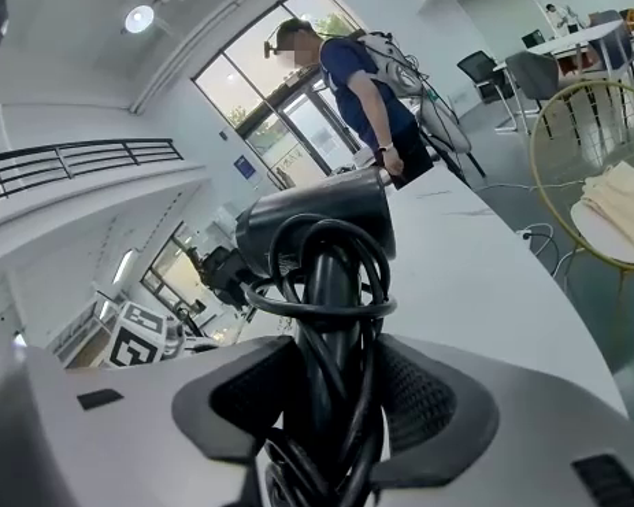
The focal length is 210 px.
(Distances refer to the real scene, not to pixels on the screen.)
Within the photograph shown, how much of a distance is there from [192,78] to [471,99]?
6.328 metres

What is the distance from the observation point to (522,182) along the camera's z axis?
3.599 feet

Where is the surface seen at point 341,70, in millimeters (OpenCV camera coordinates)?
(95, -811, 713)

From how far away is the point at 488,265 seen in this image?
212 mm

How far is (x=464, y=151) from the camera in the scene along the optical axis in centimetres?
89.4

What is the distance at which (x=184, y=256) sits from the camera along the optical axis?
5.197 metres

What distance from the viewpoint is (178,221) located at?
4763mm

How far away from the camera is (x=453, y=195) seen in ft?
1.189

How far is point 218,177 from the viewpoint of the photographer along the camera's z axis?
4311mm

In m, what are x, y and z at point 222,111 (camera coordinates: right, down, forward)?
(-2.199, -3.123, 3.853)

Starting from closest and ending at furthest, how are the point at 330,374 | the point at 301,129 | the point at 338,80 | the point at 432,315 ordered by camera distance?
the point at 330,374
the point at 432,315
the point at 338,80
the point at 301,129

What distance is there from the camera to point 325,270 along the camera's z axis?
0.109m

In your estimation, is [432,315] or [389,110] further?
[389,110]

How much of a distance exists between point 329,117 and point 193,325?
14.905 ft

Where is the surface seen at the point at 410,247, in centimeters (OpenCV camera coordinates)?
(17.4, -1.0, 36.4)

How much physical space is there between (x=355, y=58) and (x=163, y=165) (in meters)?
3.967

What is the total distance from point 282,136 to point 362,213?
4763 millimetres

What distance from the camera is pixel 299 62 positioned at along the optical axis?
0.829 metres

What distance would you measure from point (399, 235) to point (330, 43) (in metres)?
0.977

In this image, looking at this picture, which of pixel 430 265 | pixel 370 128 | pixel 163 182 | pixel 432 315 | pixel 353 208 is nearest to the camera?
pixel 353 208

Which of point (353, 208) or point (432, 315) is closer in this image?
point (353, 208)

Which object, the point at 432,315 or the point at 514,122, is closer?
the point at 432,315

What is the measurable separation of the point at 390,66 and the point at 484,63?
218.9 cm
